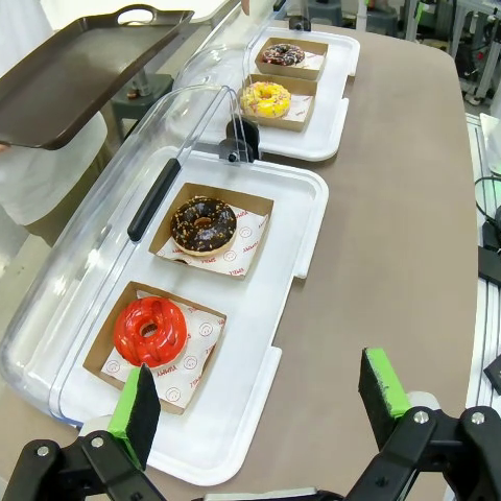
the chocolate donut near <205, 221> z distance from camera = 53cm
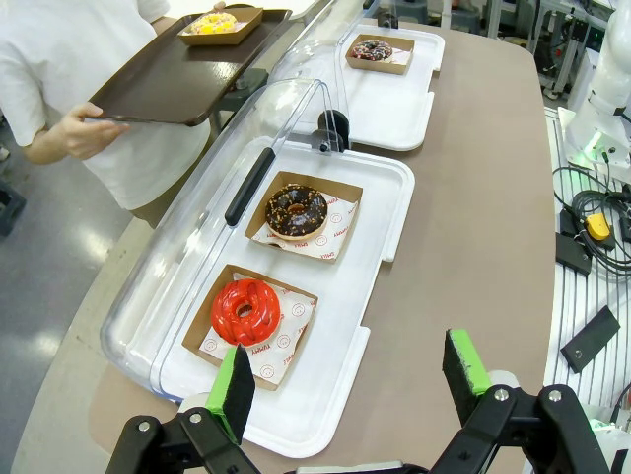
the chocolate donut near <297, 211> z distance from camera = 52cm
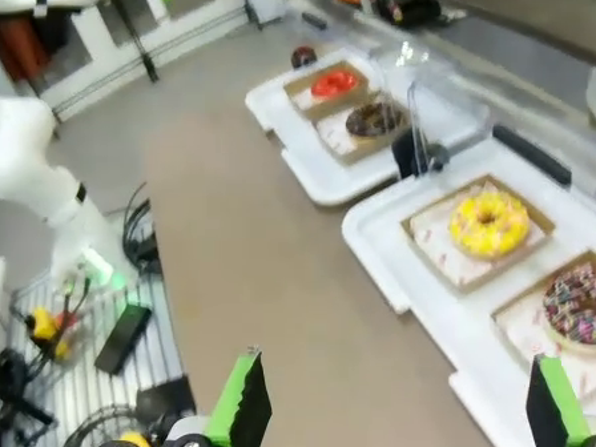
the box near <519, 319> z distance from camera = 49cm
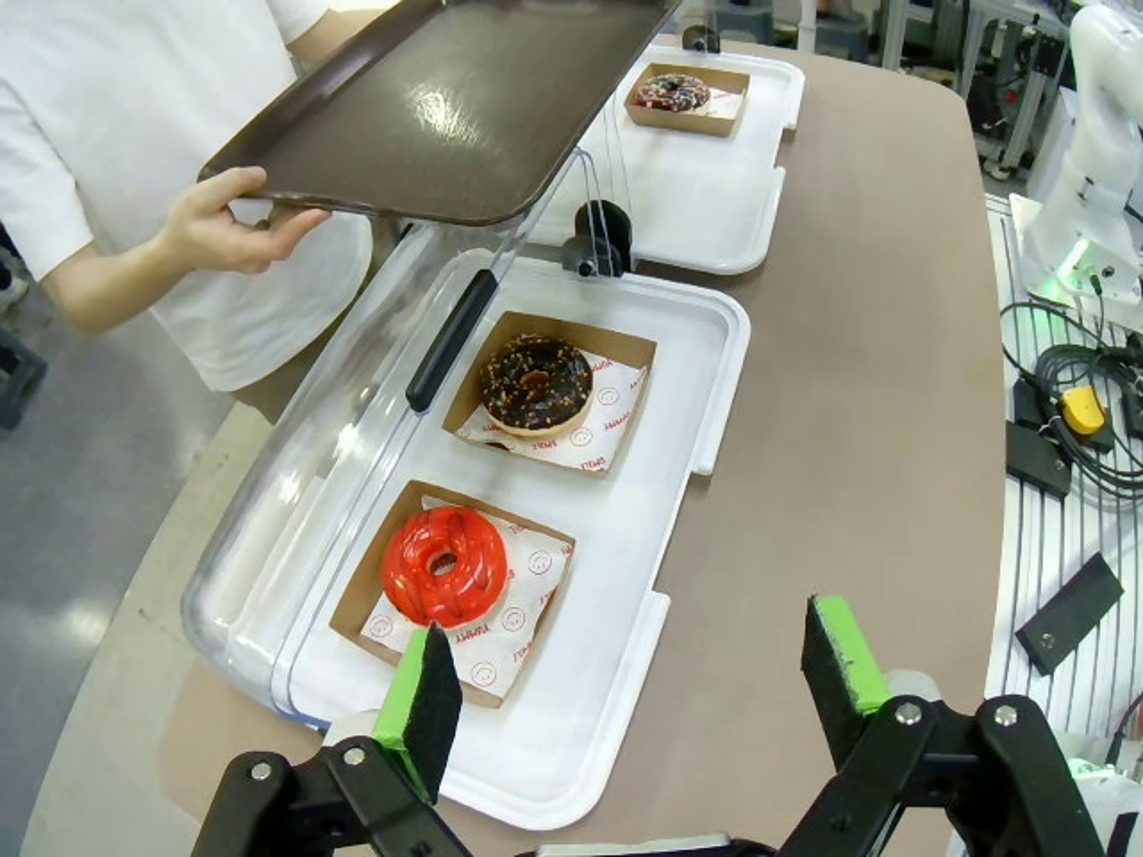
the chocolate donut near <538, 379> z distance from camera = 53cm
